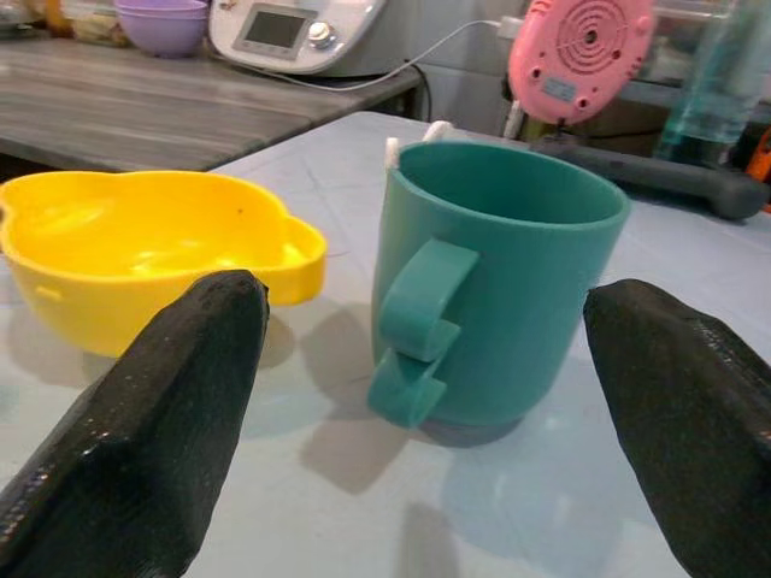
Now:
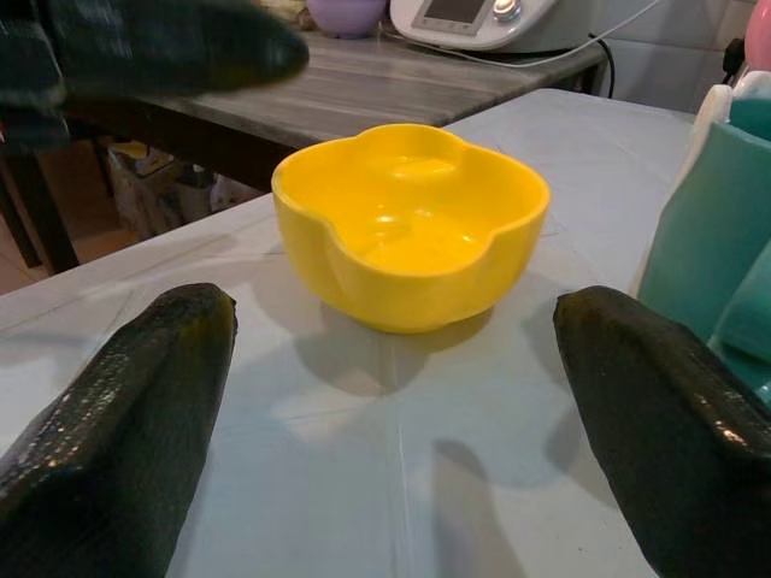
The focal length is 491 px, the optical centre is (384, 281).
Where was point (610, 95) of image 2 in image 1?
[428, 116]
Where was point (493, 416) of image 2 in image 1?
[260, 431]
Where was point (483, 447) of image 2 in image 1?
[246, 461]
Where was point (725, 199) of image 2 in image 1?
[401, 230]
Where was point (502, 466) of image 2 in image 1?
[261, 476]
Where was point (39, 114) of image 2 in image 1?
out of view
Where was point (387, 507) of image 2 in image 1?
hidden
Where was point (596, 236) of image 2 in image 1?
hidden
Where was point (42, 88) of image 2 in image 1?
out of view
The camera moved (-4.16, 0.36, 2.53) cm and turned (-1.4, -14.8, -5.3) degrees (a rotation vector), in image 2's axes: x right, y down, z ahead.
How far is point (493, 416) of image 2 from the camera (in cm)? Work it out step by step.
Same point in image 1: (260, 431)
Lens distortion: small
Without the rotation = (260, 431) rotated by (1.4, 14.8, 5.3) degrees = (377, 407)
Disparity in x = 377 - 493 = -116 px
Pixels from centre = 377 - 384 = -7 px
Depth = (focal length * move right - pixels from centre * move ahead) / disparity = (491 * (-4.16) - (-7) * 2.53) / (-116) = (-2042.56 - (-17.71)) / (-116) = -2024.85 / (-116) = 17.5 cm
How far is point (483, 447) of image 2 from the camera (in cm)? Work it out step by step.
Same point in image 1: (246, 461)
Lens distortion: small
Without the rotation = (246, 461) rotated by (1.4, 14.8, 5.3) degrees = (362, 433)
Disparity in x = 362 - 483 = -121 px
Pixels from centre = 362 - 384 = -22 px
Depth = (focal length * move right - pixels from centre * move ahead) / disparity = (491 * (-4.16) - (-22) * 2.53) / (-121) = (-2042.56 - (-55.66)) / (-121) = -1986.9 / (-121) = 16.4 cm
